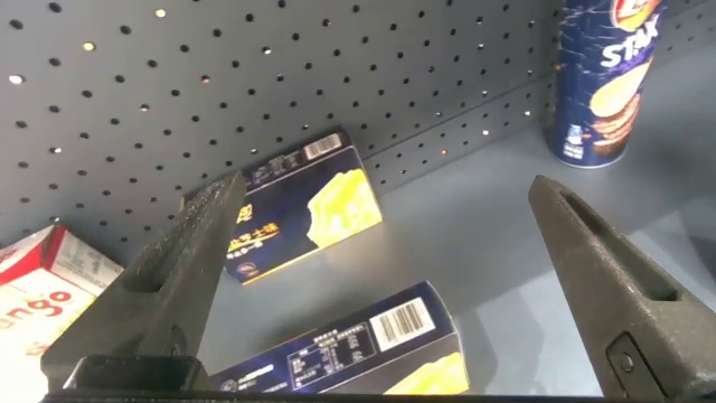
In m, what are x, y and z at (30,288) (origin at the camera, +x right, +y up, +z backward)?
(-0.244, -0.061, -0.272)

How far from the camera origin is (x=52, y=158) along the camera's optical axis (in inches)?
10.76

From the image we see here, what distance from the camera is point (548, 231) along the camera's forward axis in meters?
0.108

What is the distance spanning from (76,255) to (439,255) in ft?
1.000

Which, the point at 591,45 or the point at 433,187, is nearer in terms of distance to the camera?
the point at 591,45

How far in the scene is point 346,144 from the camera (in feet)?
1.028

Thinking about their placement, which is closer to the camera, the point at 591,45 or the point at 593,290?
the point at 593,290

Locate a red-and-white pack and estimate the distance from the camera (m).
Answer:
(50, 274), 0.272 m

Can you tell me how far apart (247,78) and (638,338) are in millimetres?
286

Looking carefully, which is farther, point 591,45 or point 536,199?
point 591,45

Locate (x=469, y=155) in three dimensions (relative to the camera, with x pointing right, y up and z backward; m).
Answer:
(0.120, 0.056, -0.409)

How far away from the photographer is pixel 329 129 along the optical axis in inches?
13.37

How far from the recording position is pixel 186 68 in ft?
0.876

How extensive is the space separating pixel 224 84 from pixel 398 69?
145 millimetres

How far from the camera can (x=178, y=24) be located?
24.7 centimetres

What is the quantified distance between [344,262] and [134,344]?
0.304 meters

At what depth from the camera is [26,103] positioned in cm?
24.6

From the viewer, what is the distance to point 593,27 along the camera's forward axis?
0.263m
